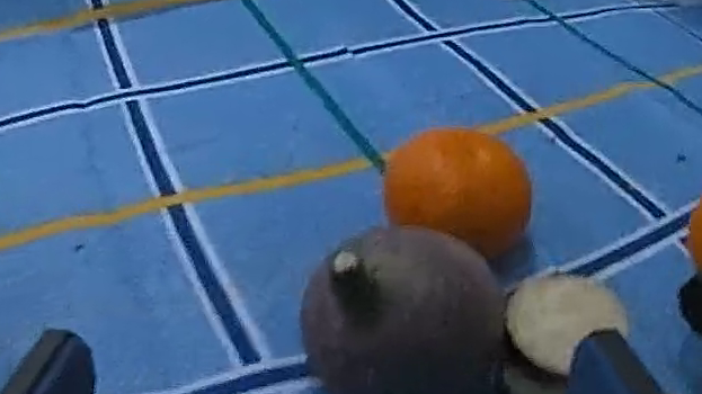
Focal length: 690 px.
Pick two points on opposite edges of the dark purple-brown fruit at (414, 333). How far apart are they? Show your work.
Actual span ≈ 4.9 cm
Opposite edges: (302, 333), (504, 333)
Apparent span = 504 − 302 = 202 px
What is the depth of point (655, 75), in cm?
31.4
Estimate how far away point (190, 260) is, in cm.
21.4
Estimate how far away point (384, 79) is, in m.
0.306
